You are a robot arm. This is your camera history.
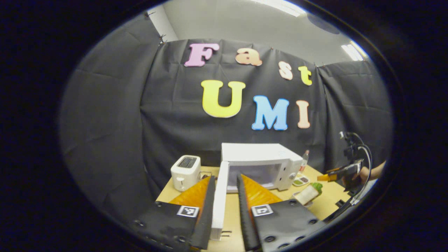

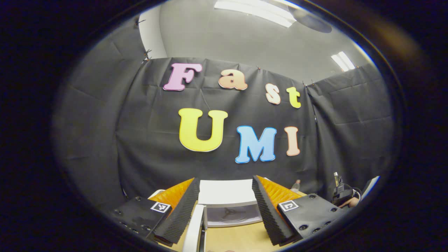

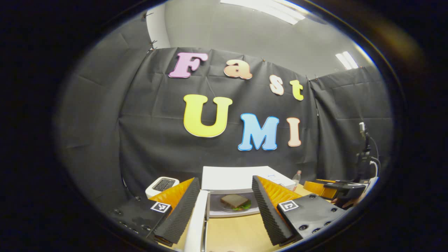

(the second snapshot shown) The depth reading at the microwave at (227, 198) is thirty-nine centimetres.
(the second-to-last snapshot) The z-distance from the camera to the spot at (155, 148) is sixty-three centimetres.
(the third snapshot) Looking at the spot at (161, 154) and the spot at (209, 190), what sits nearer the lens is the spot at (209, 190).
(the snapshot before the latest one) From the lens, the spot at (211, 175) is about seventy-two centimetres away.
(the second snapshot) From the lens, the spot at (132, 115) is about sixty-one centimetres away.
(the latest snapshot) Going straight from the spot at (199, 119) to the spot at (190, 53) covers seventy-one centimetres.
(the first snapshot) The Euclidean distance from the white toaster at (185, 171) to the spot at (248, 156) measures thirty-two centimetres.
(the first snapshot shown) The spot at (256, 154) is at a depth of fifty-six centimetres.
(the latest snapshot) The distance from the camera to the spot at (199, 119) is seventy-five centimetres.
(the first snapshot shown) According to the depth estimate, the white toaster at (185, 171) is forty-nine centimetres from the camera.
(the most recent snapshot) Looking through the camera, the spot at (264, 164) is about eighty-five centimetres away.
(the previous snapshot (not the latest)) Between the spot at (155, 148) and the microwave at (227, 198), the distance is fifty-six centimetres.
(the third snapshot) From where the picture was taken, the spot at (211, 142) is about seventy-six centimetres away.
